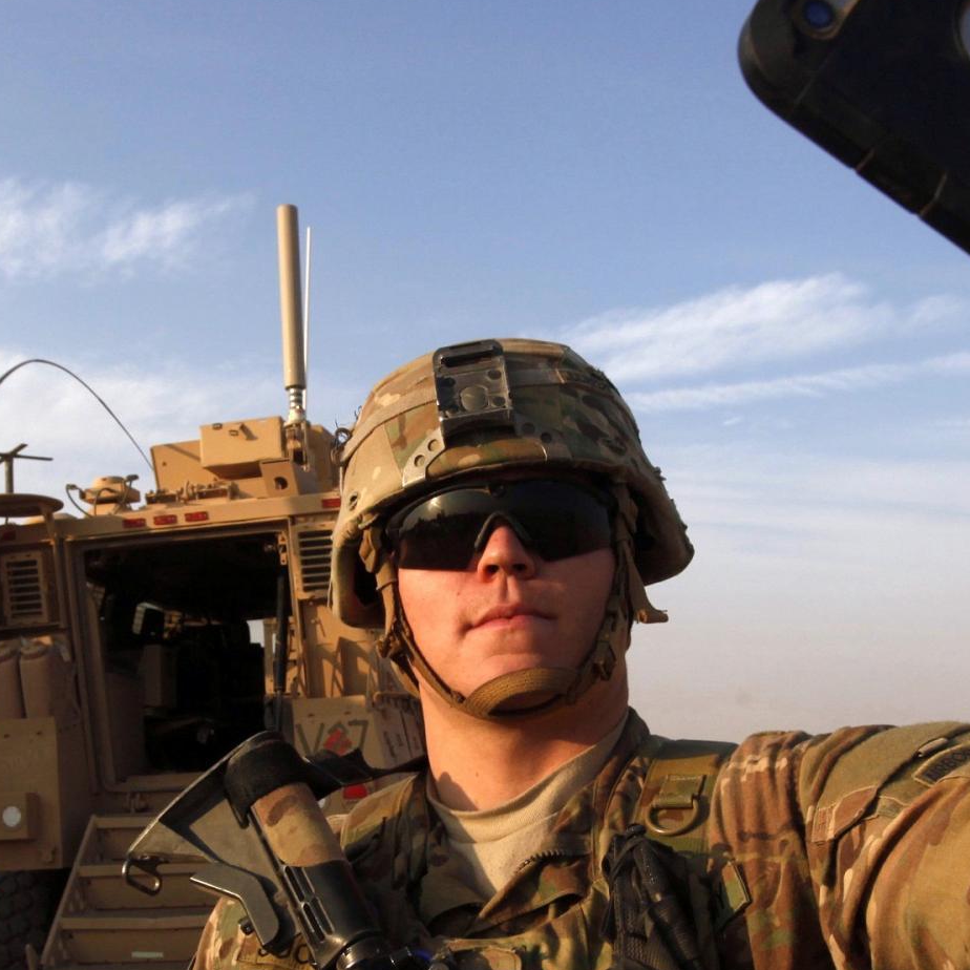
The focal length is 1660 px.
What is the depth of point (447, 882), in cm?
109.6
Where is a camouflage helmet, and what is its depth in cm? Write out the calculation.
Location: (494, 437)
Edges: (344, 465), (636, 437)
Size in the image = sqrt((636 - 344)^2 + (465 - 437)^2) = 293 px
True size ≈ 21.4 cm
Depth = focal length * true size / size in the image = 1660 * 21.4 / 293 = 121.2 cm
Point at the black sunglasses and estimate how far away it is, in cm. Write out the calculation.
Location: (489, 510)
Edges: (392, 536), (607, 510)
Size in the image = sqrt((607 - 392)^2 + (536 - 510)^2) = 217 px
True size ≈ 15.0 cm
Depth = focal length * true size / size in the image = 1660 * 15.0 / 217 = 114.7 cm
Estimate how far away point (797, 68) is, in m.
0.635
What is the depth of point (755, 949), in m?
0.949
